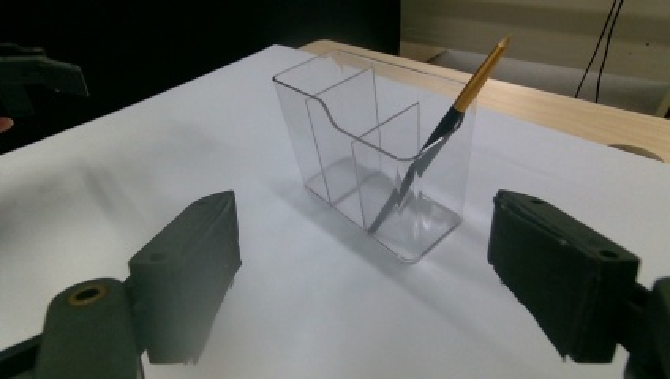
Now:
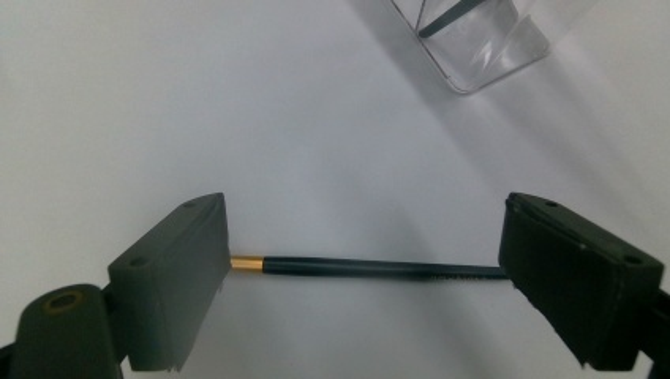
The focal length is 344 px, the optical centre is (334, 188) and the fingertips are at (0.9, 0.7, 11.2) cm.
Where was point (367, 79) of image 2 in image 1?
[339, 270]
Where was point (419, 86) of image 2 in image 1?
[378, 265]
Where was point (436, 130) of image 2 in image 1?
[401, 293]
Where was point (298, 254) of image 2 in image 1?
out of view
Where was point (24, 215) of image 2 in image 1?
out of view
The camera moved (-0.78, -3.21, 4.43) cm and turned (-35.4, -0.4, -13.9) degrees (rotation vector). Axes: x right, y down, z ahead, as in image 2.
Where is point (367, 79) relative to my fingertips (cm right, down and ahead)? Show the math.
Match in image 1: (339, 270)
Lens distortion: small
With the camera's turn undone = (339, 270) rotated by (35.4, 0.4, 13.9) degrees = (348, 50)
Shift in y = 50 − 79 = -29 px
Pixels from centre = 50 − 188 = -138 px
Depth = (focal length × move down − pixels from centre × move ahead) / shift = (344 × (-3.21) − (-138) × 4.43) / (-29) = (-1104.24 − (-611.34)) / (-29) = -492.9 / (-29) = 17.0 cm
Right of the camera = (x − centre x) × depth / focal length = (367 − 334) × 17.0 / 344 = 1.6 cm
Down from the camera = (y − centre y) × depth / focal length = (79 − 188) × 17.0 / 344 = -5.4 cm
Offset = (right, down, depth) − fingertips = (1.6, -5.4, 17.0) − (0.9, 0.7, 11.2) = (0.7, -6.1, 5.8) cm
Would closing now pinch that exact spot? no
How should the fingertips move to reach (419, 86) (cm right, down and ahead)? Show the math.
Match in image 1: (378, 265)
Lens distortion: small, but the point shifts too little to triangulate reliably
Depth ≈ 17.3 cm
Right of the camera = (x − centre x) × depth / focal length = (419 − 334) × 17.3 / 344 = 4.3 cm
Down from the camera = (y − centre y) × depth / focal length = (86 − 188) × 17.3 / 344 = -5.1 cm
Offset = (right, down, depth) − fingertips = (4.3, -5.1, 17.3) − (0.9, 0.7, 11.2) = (3.4, -5.8, 6.1) cm
Would closing now pinch that exact spot? no
